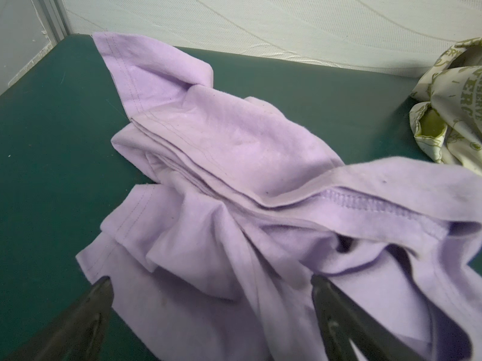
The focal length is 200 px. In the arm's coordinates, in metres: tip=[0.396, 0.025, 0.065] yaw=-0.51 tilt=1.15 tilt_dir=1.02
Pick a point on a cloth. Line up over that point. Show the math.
Cloth: pixel (223, 162)
Spot straight below the gripper: (205, 308)
Error right in the picture: about 0.011 m
Error up in the picture: about 0.086 m
Picture right, in the arm's axes = (cos(yaw), sin(yaw)) = (cos(-0.51), sin(-0.51)) = (0.873, -0.488)
Picture up, in the arm's axes = (-sin(yaw), cos(yaw)) = (0.488, 0.873)
Move = error right * picture right + error up * picture up = 0.011 * (0.873, -0.488) + 0.086 * (0.488, 0.873) = (0.052, 0.070) m
Target = tip + move = (0.396, 0.025) + (0.052, 0.070) = (0.448, 0.095) m
Length of the move = sqrt(0.052^2 + 0.070^2) = 0.087 m
Already lined up (within 0.02 m)? 0.087 >= 0.02, so no
